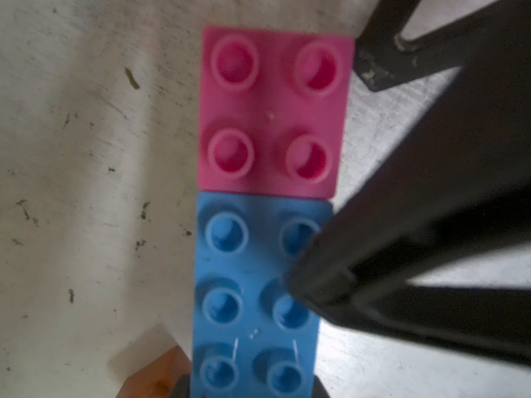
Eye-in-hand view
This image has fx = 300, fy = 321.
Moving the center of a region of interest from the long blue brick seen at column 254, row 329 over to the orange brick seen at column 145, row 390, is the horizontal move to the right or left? left
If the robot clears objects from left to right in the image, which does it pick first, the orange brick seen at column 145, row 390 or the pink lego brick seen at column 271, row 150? the orange brick
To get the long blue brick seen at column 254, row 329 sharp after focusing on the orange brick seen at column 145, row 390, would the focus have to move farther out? no
